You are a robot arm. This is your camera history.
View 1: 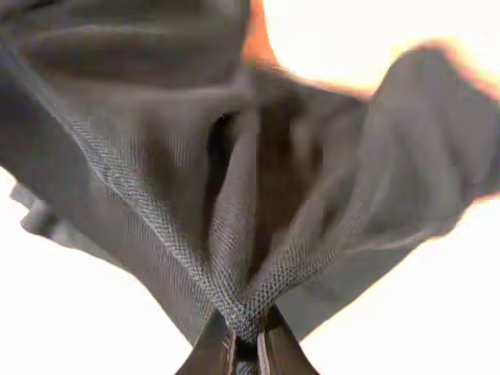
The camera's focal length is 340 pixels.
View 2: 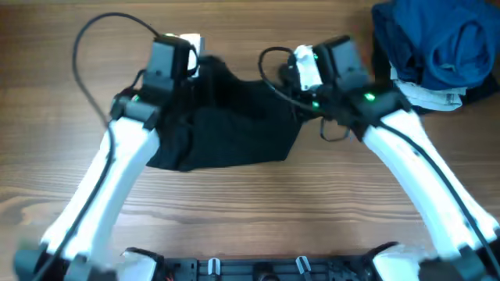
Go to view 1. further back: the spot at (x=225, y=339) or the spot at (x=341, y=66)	the spot at (x=341, y=66)
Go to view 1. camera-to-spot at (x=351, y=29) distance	31.1 cm
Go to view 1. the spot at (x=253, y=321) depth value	7.5 cm
